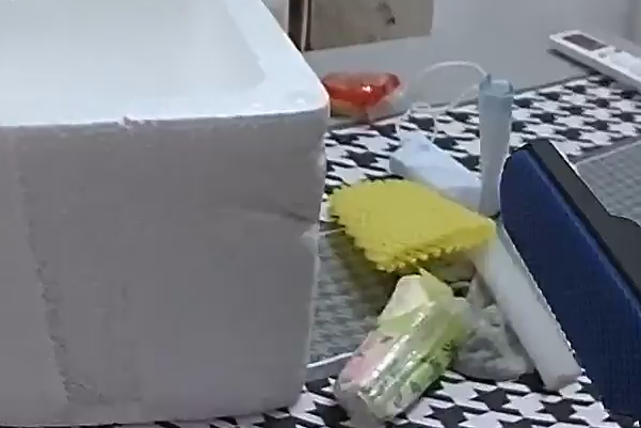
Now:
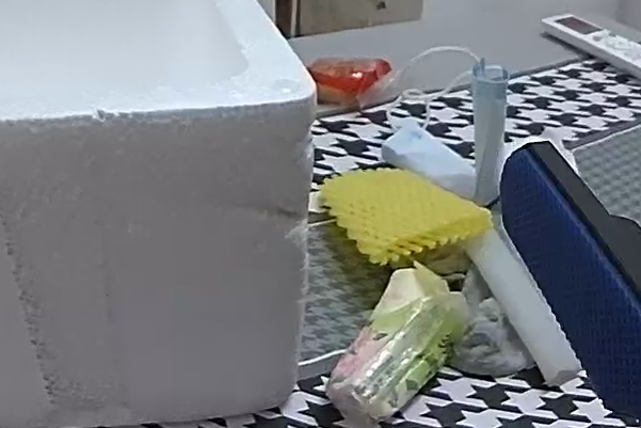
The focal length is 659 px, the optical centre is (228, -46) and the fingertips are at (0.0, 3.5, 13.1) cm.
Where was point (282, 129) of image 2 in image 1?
[295, 138]
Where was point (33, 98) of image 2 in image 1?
[62, 106]
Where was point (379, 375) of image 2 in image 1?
[385, 376]
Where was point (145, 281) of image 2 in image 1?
[161, 282]
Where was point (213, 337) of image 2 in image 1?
[225, 338]
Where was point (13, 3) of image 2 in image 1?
[33, 16]
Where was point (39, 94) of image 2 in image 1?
[67, 102]
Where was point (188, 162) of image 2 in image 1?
[205, 168]
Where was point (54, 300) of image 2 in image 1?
[74, 299]
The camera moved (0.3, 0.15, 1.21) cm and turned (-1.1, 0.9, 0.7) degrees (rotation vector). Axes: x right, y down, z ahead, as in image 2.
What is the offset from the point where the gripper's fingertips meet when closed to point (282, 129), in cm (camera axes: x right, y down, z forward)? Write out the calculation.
Match in image 1: (295, 138)
Lens distortion: small
Corrected for the turn = (295, 138) rotated by (1.1, -0.9, -0.7) degrees = (286, 123)
Disparity in y = 123 - 129 = -6 px, too small to triangulate
Estimated depth ≈ 20.1 cm
Right of the camera ≈ 1.7 cm
Down from the camera ≈ 5.5 cm
From the fingertips = (right, down, depth) - fingertips = (1.7, 5.5, 20.1) - (0.0, 3.5, 13.1) = (1.7, 2.0, 7.0) cm
Between the fingers? no
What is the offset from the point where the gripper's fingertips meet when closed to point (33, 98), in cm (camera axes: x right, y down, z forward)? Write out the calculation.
Match in image 1: (62, 106)
Lens distortion: too large to triangulate
Estimated depth ≈ 19.5 cm
Right of the camera ≈ -6.1 cm
Down from the camera ≈ 4.5 cm
From the fingertips = (right, down, depth) - fingertips = (-6.1, 4.5, 19.5) - (0.0, 3.5, 13.1) = (-6.1, 1.0, 6.4) cm
Between the fingers? no
